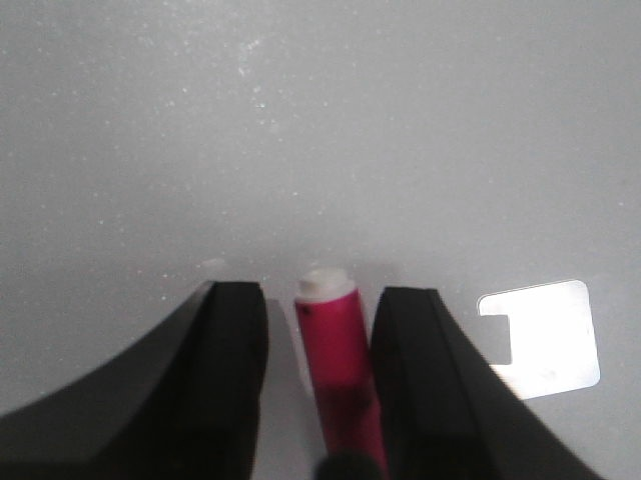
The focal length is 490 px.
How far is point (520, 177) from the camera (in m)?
0.134
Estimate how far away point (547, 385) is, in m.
0.141
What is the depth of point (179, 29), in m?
0.129
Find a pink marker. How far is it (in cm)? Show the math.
Pixel: (340, 345)
Edge pixels: (312, 380), (370, 370)
Size in the image = √((370 − 312)² + (380 − 370)²) = 59 px
Real size ≈ 1.4 cm
Depth = focal length × real size ÷ size in the image = 490 × 1.4 ÷ 59 = 11.6 cm
